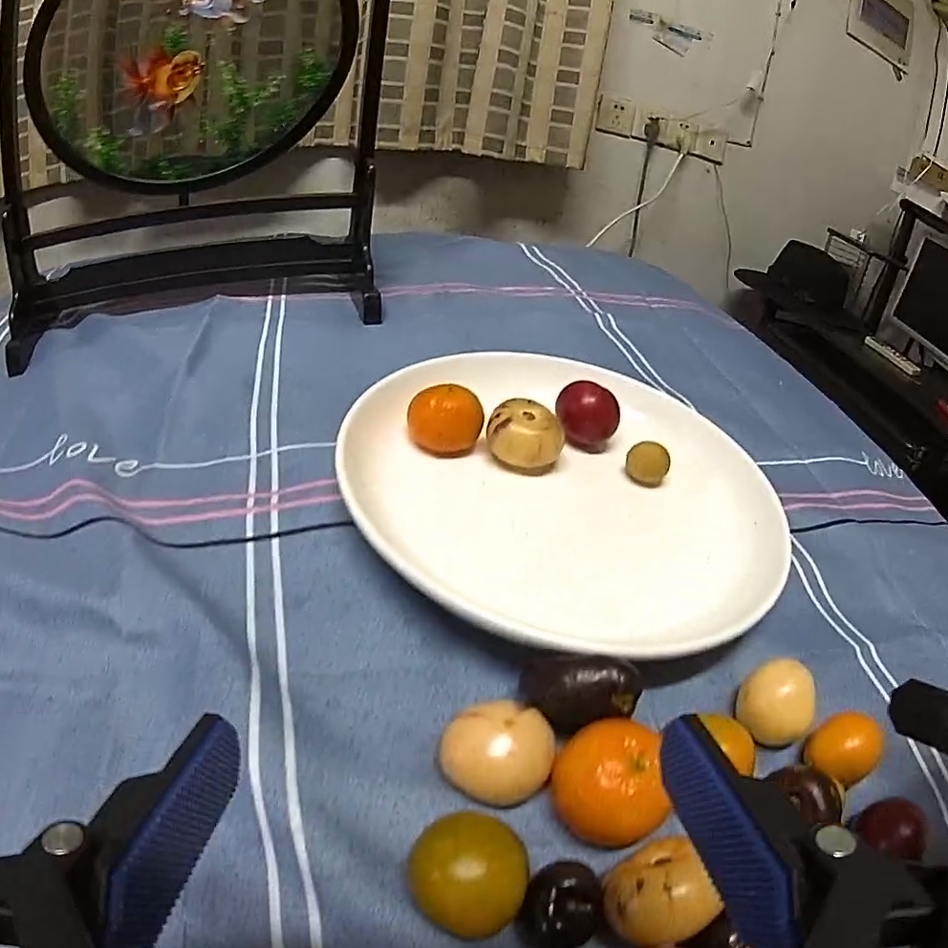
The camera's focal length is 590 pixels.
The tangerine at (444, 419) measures 0.04 m across.
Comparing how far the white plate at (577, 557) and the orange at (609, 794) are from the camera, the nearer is the orange.
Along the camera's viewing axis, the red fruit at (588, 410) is 0.35 m out.
